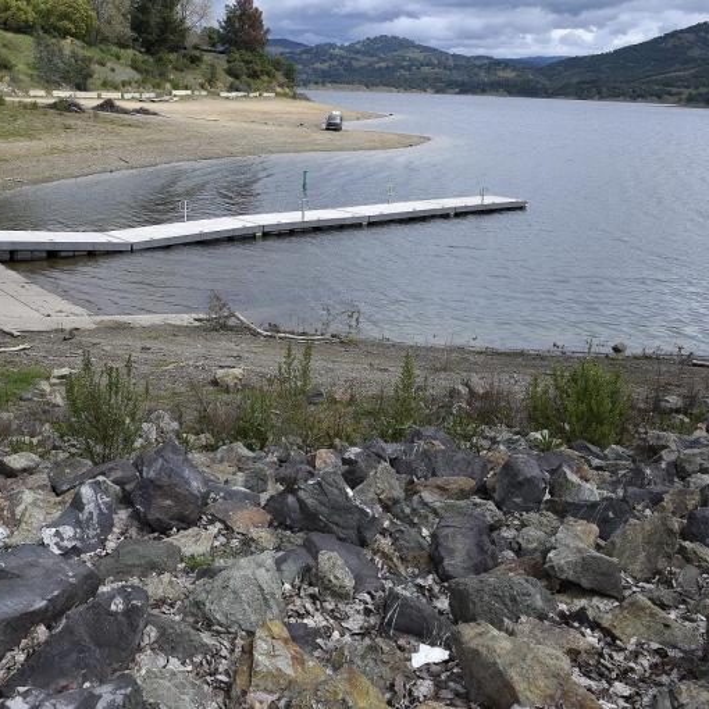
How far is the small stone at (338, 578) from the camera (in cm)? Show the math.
Opposite edges: (335, 552), (336, 597)
True size ≈ 22.4 cm
Apparent size = √((336 - 335)² + (597 - 552)²) = 45 px
Focal length ≈ 900 px
Depth = focal length × true size / apparent size = 900 × 22.4 / 45 = 448.0 cm
